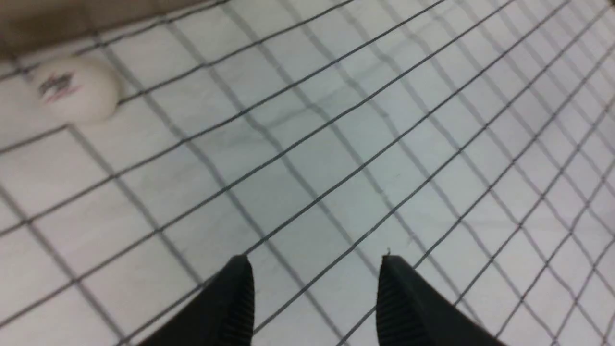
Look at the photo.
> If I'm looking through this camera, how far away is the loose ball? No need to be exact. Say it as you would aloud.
two hundred seventeen millimetres
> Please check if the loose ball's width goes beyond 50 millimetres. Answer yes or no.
no
